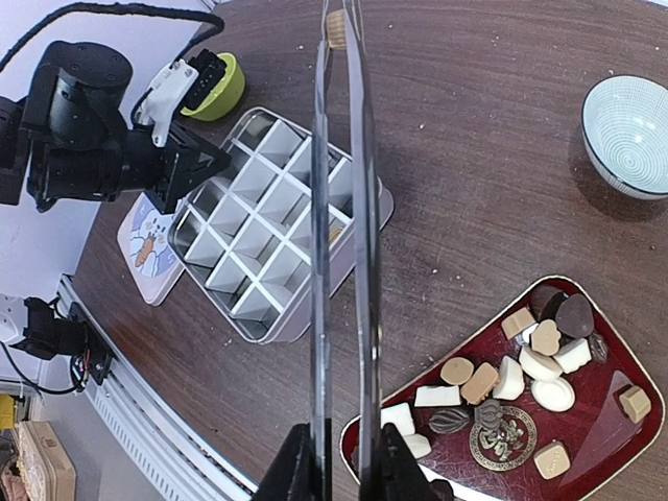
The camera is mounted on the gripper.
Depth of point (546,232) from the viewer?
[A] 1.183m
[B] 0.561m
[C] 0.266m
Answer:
C
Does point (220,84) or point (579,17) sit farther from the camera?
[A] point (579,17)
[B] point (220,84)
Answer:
B
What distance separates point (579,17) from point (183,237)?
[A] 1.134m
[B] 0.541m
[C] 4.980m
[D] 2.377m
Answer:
B
